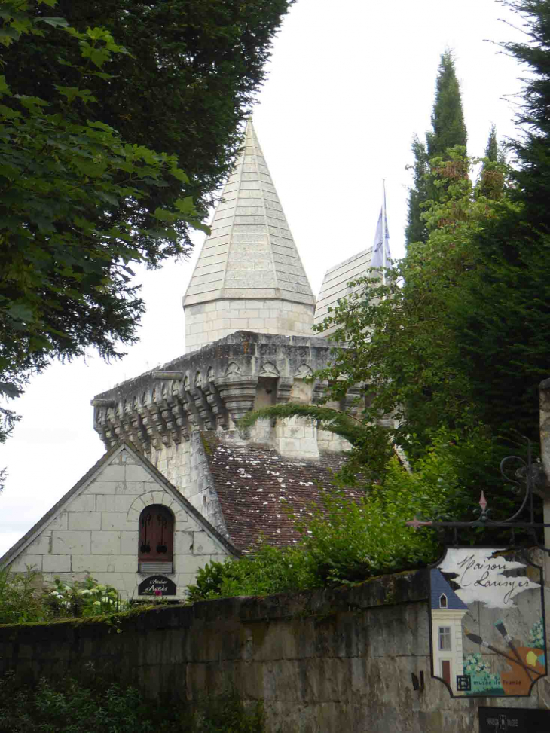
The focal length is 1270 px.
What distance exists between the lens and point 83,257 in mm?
9516

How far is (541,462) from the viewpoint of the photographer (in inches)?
311

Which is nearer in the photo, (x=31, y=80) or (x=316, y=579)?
(x=316, y=579)

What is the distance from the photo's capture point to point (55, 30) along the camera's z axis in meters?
13.3

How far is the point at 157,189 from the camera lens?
14820 mm

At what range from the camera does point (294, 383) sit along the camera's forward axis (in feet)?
97.7

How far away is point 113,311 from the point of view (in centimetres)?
1548

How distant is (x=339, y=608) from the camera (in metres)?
9.62

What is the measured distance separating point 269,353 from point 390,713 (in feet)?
68.7

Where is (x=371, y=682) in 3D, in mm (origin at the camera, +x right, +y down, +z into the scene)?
(688, 2262, 9125)

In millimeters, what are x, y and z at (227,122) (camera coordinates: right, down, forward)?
(-565, -2885, 15047)

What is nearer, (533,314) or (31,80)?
(533,314)

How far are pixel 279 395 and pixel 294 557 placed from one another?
736 inches

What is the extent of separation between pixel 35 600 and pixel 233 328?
15.8m

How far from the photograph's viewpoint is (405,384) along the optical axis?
1862cm

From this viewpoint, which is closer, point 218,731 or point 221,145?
point 218,731

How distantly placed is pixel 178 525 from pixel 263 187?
574 inches

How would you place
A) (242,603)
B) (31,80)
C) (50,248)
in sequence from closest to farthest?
(50,248) → (242,603) → (31,80)

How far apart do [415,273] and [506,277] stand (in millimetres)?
10893

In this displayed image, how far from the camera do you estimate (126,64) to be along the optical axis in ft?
45.6

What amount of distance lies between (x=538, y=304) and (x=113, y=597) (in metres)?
8.10

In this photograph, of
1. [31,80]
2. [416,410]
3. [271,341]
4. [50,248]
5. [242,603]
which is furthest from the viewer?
[271,341]

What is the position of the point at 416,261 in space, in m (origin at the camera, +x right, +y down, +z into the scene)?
(2.46, -1.84, 22.19)
